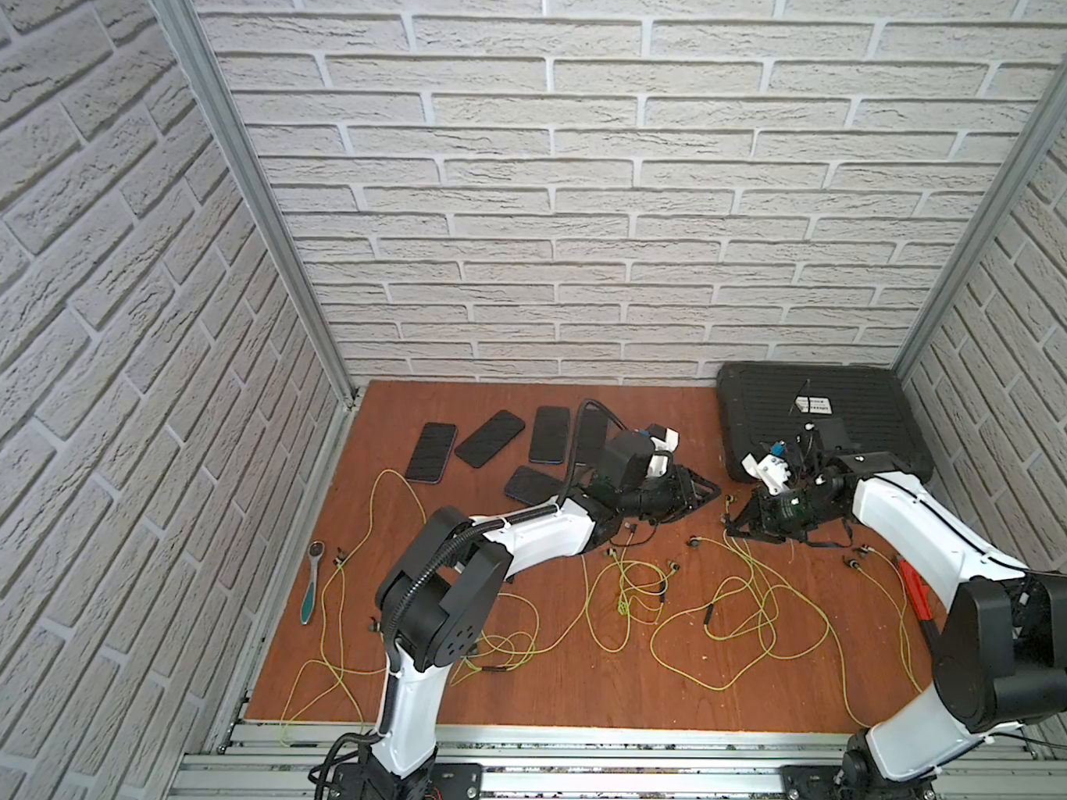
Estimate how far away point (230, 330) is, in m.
0.86
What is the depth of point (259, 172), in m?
0.89
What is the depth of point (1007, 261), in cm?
92.0
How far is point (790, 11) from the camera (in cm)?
73.3
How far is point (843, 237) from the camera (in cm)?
99.2
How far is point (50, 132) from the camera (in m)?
0.56
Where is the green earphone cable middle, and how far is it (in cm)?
(626, 589), 93.0 cm
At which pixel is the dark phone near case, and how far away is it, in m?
(591, 425), 1.186 m
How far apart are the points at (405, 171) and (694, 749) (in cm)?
98.9
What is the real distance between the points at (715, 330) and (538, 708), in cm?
77.8
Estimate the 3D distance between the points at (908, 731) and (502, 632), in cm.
56.5
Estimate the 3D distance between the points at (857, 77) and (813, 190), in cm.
16.4
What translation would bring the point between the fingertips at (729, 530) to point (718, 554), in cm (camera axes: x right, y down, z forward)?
0.9, 5.7, 11.3
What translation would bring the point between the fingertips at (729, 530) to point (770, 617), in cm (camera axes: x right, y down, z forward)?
7.6, 14.6, 3.8
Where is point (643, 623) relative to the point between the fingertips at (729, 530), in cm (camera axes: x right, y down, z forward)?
-13.0, 15.1, 2.7
